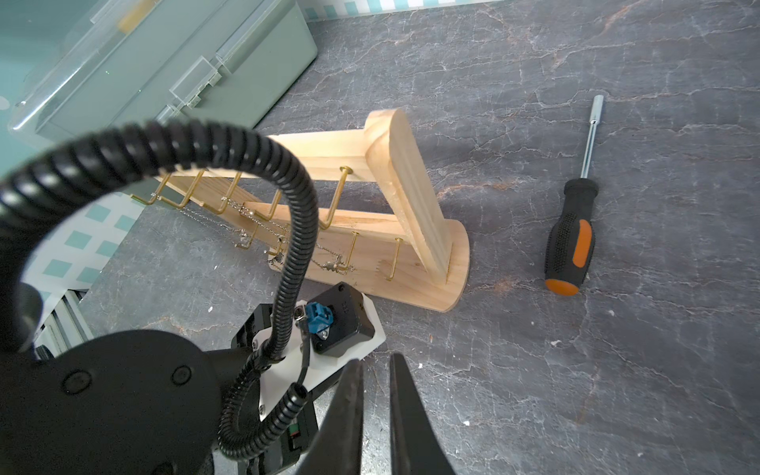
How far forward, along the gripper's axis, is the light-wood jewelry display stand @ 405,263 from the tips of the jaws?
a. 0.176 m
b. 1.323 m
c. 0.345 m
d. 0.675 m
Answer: a.
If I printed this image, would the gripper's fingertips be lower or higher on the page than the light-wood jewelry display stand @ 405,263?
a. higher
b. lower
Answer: b.
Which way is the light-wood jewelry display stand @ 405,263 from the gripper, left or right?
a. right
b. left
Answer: a.
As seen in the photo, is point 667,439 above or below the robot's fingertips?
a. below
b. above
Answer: a.
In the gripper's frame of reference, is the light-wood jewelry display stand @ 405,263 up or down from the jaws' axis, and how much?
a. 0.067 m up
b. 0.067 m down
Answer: b.
